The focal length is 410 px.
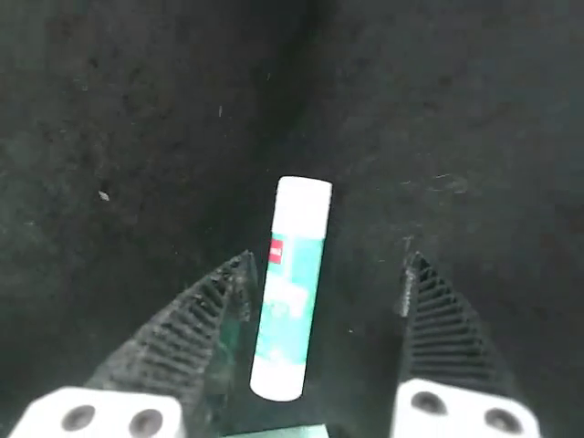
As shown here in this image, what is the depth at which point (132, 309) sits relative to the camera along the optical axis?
172mm

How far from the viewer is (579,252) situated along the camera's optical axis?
176 millimetres

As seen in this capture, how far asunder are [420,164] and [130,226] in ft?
0.410

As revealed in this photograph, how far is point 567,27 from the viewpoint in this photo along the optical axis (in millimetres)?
181

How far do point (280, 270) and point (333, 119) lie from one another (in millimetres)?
69

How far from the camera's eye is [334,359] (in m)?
0.173

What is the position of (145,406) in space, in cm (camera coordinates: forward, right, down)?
(7.6, -2.6, 3.5)

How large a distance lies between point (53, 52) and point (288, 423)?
185 millimetres

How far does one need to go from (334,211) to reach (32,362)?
0.459ft

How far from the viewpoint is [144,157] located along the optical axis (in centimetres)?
17.5

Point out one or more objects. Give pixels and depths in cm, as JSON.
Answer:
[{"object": "white glue stick", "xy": [289, 292], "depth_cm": 15.6}]

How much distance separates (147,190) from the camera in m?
0.175

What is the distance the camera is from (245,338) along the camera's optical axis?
0.170 metres

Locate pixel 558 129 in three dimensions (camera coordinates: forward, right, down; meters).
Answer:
(0.179, 0.117, -0.036)

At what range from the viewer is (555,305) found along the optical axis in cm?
17.6
